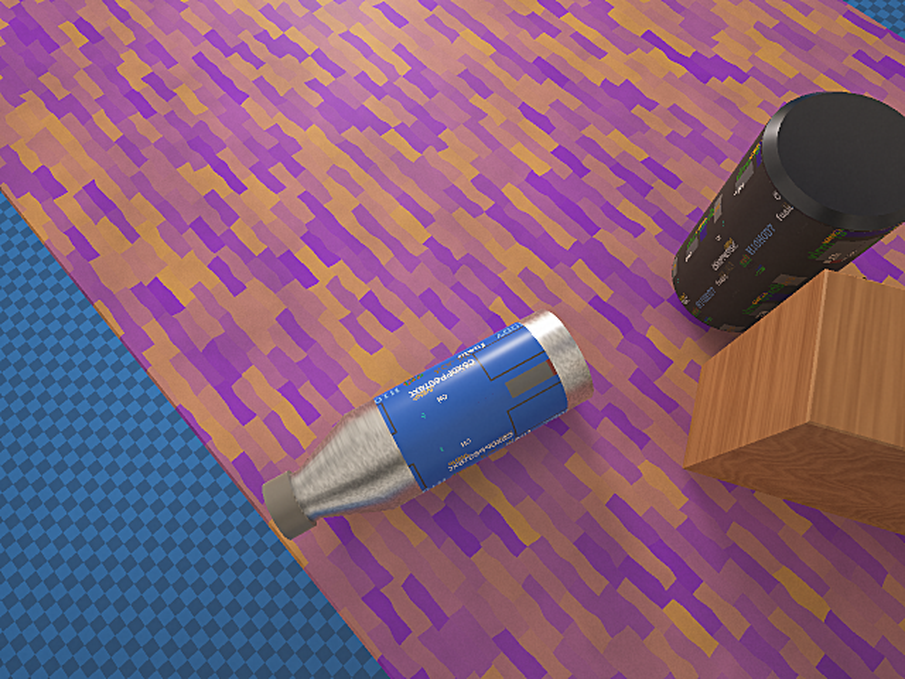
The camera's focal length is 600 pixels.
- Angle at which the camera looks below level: 71 deg
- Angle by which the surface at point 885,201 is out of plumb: 90 deg
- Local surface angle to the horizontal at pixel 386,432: 6 deg
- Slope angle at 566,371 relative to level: 29 deg
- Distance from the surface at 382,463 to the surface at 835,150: 0.227 m
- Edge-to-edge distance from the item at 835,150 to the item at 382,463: 0.081 m
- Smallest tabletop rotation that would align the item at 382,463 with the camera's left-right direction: 29 deg
